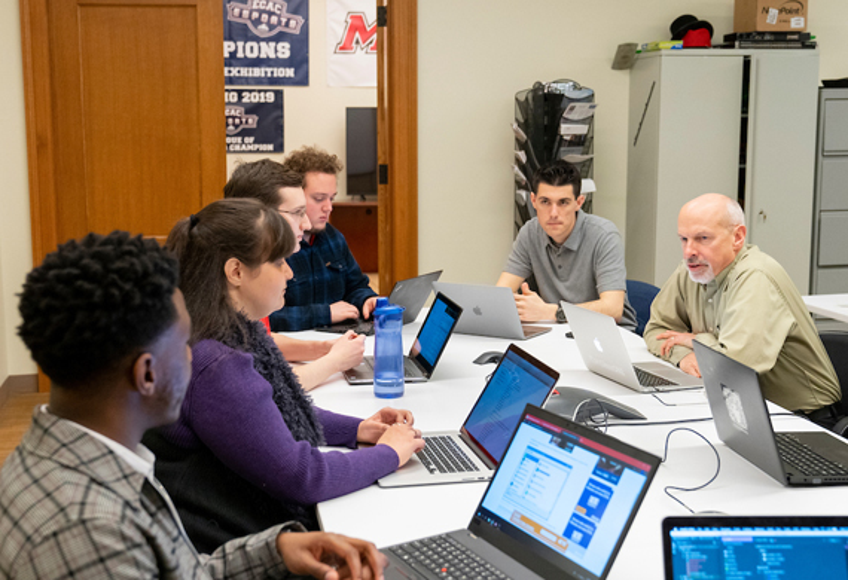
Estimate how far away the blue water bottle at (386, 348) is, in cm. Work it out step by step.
Edge pixels: (386, 297), (386, 398)
True size ~ 26.3 cm
Apparent size = 398 - 297 = 101 px
Focal length ~ 820 px
Distance from the camera = focal length * true size / apparent size = 820 * 26.3 / 101 = 213.5 cm
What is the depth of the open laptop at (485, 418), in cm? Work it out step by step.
Edge pixels: (515, 344), (383, 487)
True size ~ 39.3 cm
Apparent size = sqrt((515 - 383)**2 + (487 - 344)**2) = 195 px
Distance from the camera = focal length * true size / apparent size = 820 * 39.3 / 195 = 165.3 cm
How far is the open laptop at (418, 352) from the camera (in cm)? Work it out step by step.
Edge pixels: (350, 384), (449, 298)
True size ~ 37.7 cm
Apparent size = sqrt((449 - 350)**2 + (384 - 298)**2) = 131 px
Distance from the camera = focal length * true size / apparent size = 820 * 37.7 / 131 = 236.0 cm
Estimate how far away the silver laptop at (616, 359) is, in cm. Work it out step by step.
Edge pixels: (563, 301), (689, 389)
True size ~ 41.8 cm
Apparent size = sqrt((689 - 563)**2 + (389 - 301)**2) = 154 px
Distance from the camera = focal length * true size / apparent size = 820 * 41.8 / 154 = 222.6 cm
